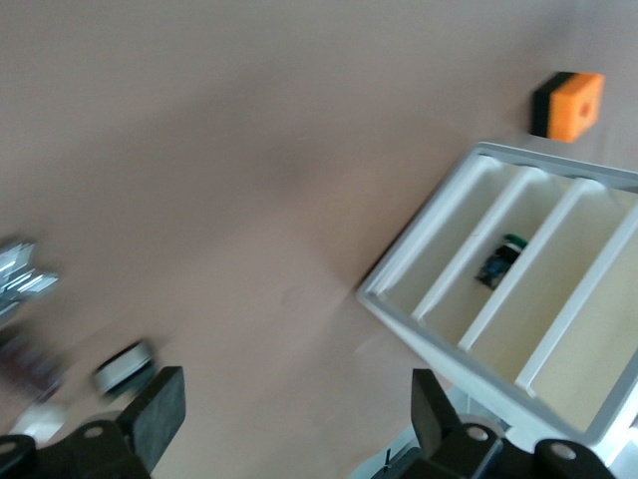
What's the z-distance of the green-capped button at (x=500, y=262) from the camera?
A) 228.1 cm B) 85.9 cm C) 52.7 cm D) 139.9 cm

C

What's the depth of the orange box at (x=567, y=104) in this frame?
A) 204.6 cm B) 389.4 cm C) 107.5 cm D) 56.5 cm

D

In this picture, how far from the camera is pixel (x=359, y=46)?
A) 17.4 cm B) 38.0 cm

B

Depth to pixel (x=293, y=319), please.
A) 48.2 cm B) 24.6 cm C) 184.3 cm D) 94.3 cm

A

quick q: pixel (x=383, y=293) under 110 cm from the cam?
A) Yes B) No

A

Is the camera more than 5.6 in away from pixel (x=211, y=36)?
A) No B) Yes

B

